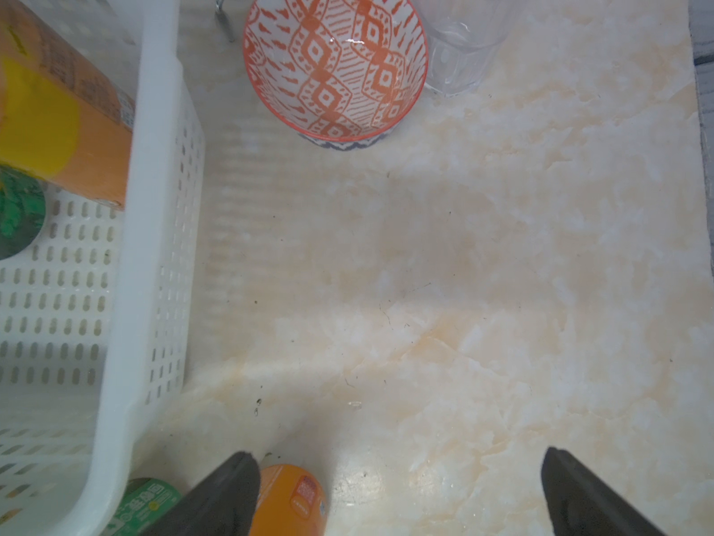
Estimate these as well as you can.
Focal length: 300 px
Tell me which way, left or right, the TCP should go for the red-patterned bowl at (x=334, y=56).

Left.

Robot, how far forward along the approach axis is the green can at (x=150, y=497) from your fingertips? No need to be exact.

About 2 inches.

Side offset from my fingertips to the white perforated basket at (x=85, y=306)? No need to be exact.

Left by 9 inches.

